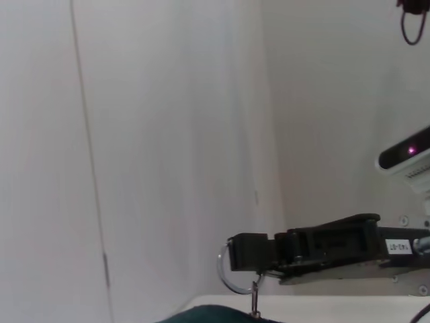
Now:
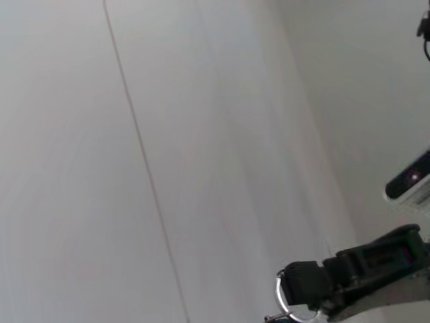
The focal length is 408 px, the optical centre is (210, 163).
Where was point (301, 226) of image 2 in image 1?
[233, 167]
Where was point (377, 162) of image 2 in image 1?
[316, 117]
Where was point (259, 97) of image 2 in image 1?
[216, 19]
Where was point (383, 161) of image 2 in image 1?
[322, 117]
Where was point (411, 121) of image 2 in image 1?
[357, 82]
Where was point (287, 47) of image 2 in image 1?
out of view
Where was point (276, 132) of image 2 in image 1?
[227, 64]
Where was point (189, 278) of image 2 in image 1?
[108, 203]
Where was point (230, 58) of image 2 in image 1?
out of view
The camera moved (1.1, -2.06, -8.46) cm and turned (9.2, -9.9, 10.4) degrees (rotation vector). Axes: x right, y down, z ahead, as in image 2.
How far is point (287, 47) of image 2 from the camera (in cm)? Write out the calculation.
Same point in image 1: out of view, so can't triangulate
Depth ≈ 158.1 cm
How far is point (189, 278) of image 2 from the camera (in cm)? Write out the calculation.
Same point in image 1: (108, 203)
Lens distortion: small
With the camera's turn undone = (108, 203) rotated by (-9.2, 9.9, -10.4) degrees = (193, 280)
Disparity in x = 193 - 189 = 4 px, too small to triangulate
Depth ≈ 62.3 cm
